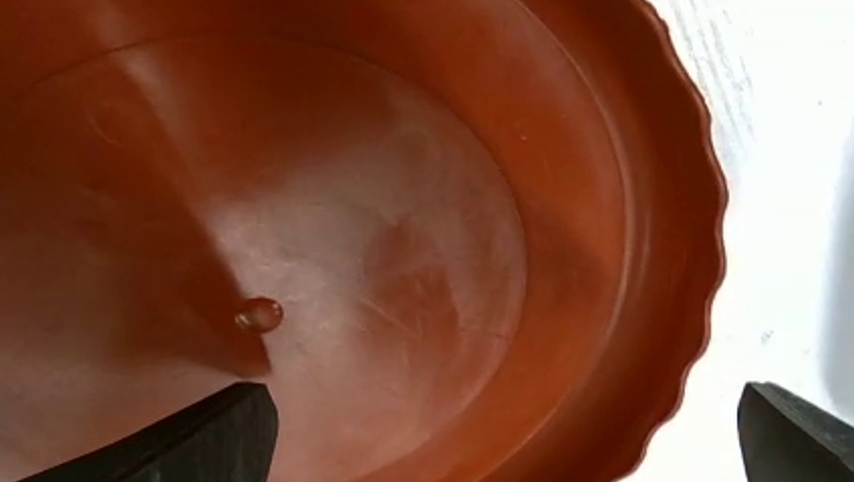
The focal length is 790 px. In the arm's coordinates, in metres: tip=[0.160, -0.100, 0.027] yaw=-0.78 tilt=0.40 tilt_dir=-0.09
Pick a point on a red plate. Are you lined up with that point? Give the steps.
Red plate: at (220, 67)
Spot straight below the gripper: (478, 340)
Error right in the picture ~ -0.037 m
Error up in the picture ~ 0.062 m
Picture right, in the arm's axes = (cos(yaw), sin(yaw)) = (cos(-0.78), sin(-0.78)) = (0.711, -0.703)
Picture up, in the arm's axes = (-sin(yaw), cos(yaw)) = (0.703, 0.711)
Move = error right * picture right + error up * picture up = -0.037 * (0.711, -0.703) + 0.062 * (0.703, 0.711) = (0.017, 0.070) m
Goal = tip + move = (0.160, -0.100) + (0.017, 0.070) = (0.177, -0.030) m
Length of the move = sqrt(0.017**2 + 0.070**2) = 0.072 m
Lined up (within 0.02 m)? 0.072 >= 0.02, so no
